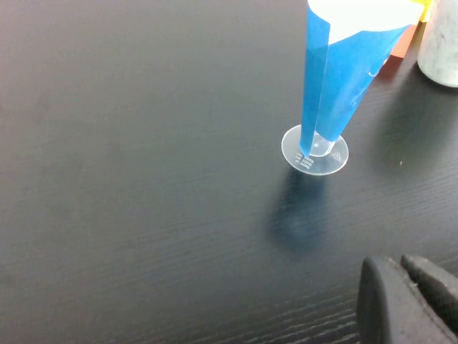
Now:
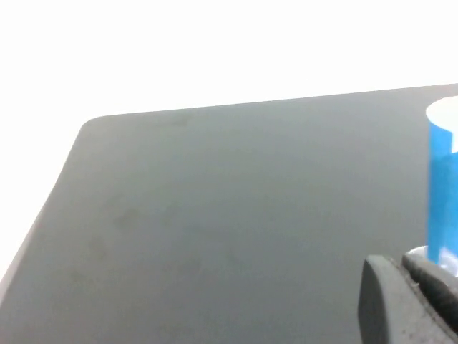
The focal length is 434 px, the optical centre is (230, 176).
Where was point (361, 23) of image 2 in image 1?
out of view
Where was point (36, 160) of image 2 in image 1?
out of view
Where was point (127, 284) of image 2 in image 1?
[6, 198]
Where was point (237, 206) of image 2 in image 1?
[119, 99]
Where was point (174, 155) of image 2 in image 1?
[41, 37]
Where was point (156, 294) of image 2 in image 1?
[40, 206]
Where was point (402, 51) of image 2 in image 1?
out of view
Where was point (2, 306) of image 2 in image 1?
out of view
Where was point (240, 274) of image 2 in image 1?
[128, 176]
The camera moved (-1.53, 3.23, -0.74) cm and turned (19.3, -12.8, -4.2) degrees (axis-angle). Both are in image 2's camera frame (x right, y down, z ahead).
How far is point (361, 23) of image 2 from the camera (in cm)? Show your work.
Match in image 1: out of view, so can't triangulate
Estimated depth ≈ 58.8 cm
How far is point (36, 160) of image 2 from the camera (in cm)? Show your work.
Match in image 1: out of view, so can't triangulate
Estimated depth ≈ 50.1 cm
